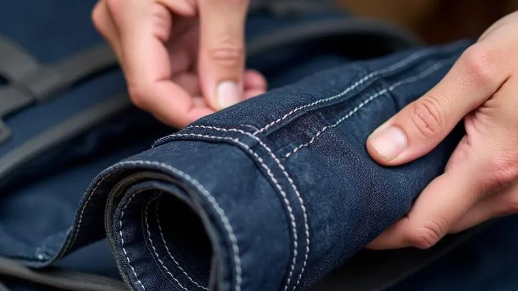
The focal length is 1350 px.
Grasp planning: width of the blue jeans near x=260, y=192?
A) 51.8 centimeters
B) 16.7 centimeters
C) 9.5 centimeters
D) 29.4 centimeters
C
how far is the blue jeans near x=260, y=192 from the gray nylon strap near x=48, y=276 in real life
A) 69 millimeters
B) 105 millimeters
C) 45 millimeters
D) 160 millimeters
D
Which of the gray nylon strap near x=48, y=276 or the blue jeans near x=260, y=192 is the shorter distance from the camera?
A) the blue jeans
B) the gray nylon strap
A
